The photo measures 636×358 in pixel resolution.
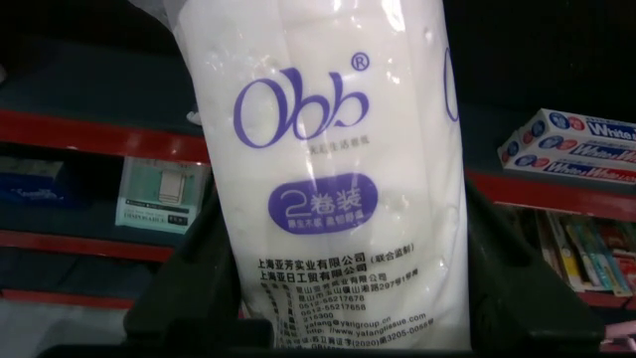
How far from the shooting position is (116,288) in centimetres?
102.2

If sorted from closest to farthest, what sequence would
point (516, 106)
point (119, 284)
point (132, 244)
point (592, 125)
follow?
point (592, 125) → point (516, 106) → point (132, 244) → point (119, 284)

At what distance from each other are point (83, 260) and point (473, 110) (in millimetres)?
1186

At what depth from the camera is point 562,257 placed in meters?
0.794

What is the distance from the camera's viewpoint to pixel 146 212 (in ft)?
2.410

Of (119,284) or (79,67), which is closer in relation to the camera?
(79,67)

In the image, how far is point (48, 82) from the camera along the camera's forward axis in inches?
16.49

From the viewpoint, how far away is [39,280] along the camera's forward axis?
1.018m

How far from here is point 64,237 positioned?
0.723 metres

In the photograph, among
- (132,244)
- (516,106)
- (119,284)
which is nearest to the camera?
(516,106)

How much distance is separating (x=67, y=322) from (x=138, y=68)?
3.289 ft

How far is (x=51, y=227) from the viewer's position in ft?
2.389

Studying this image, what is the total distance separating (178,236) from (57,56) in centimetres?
42.0

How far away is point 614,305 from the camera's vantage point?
2.600ft

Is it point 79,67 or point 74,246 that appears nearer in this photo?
point 79,67

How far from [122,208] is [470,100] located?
741 millimetres

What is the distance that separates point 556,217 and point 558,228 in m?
0.030

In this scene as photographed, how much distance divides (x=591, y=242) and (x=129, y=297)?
131.1 centimetres

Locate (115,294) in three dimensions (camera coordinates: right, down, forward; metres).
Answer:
(-0.630, 0.348, 1.014)

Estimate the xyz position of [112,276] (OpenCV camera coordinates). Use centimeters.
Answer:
(-65.3, 29.8, 103.5)

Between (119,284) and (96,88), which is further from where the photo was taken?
(119,284)

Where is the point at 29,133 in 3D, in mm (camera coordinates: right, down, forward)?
(-350, -62, 391)

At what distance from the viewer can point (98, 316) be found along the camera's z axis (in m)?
1.043
